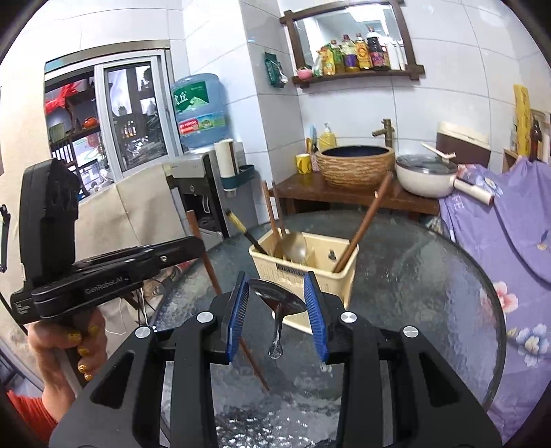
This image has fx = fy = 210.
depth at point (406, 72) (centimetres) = 70.9
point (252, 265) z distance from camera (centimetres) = 53.3
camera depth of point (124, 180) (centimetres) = 89.0
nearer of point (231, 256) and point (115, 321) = point (231, 256)
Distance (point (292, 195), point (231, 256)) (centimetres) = 51.4
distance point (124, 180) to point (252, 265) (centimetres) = 87.6
